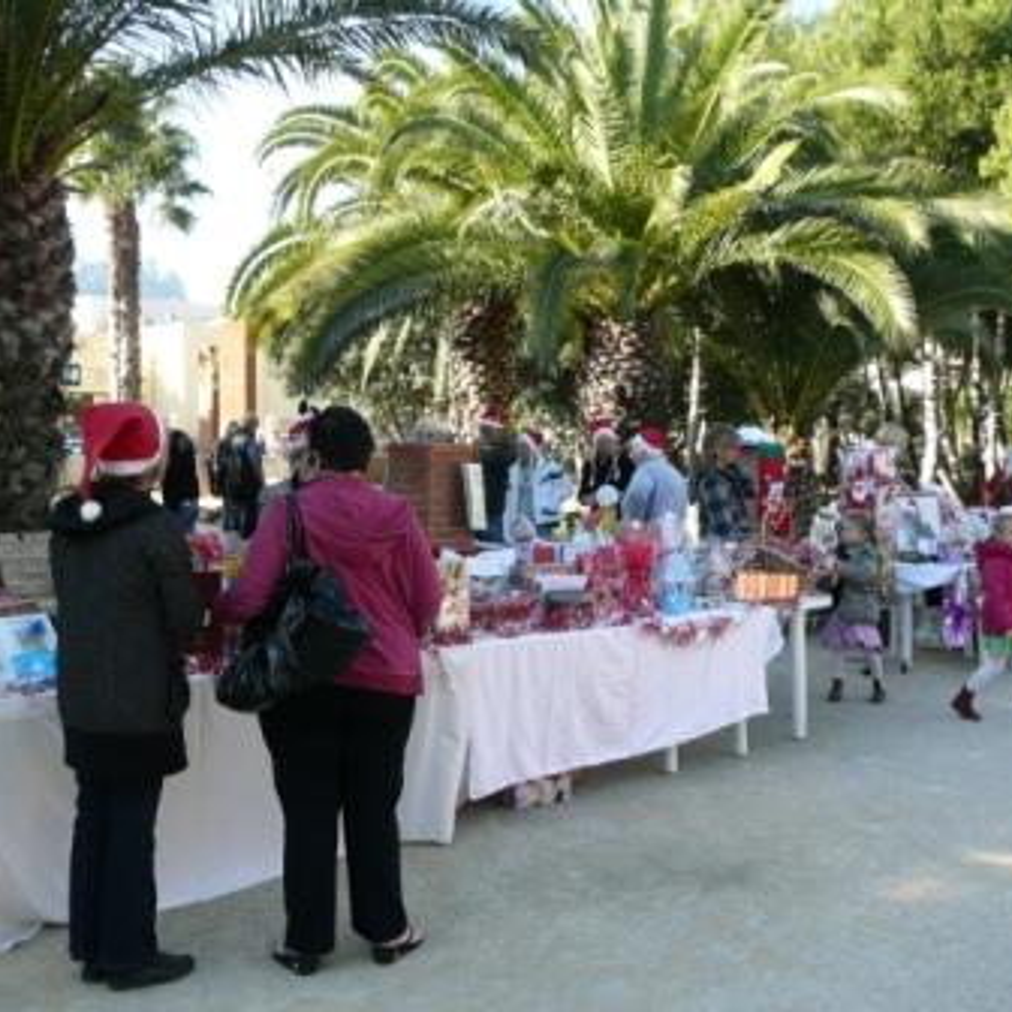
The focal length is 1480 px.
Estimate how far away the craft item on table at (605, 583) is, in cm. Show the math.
Edge pixels: (601, 544), (609, 623)
Real size ≈ 38.3 cm
Size in pixels = √((609 − 601)² + (623 − 544)²) = 79 px
Distance from the camera = focal length × real size ÷ size in pixels = 1480 × 38.3 ÷ 79 = 717.5 cm
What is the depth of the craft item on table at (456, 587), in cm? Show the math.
Edge pixels: (454, 551), (452, 634)
Real size ≈ 35.1 cm
Size in pixels = √((454 − 452)² + (634 − 551)²) = 83 px
Distance from the camera = focal length × real size ÷ size in pixels = 1480 × 35.1 ÷ 83 = 625.9 cm
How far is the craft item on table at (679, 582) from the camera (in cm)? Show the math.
Edge pixels: (678, 549), (675, 615)
Real size ≈ 33.7 cm
Size in pixels = √((678 − 675)² + (615 − 549)²) = 66 px
Distance from the camera = focal length × real size ÷ size in pixels = 1480 × 33.7 ÷ 66 = 755.7 cm
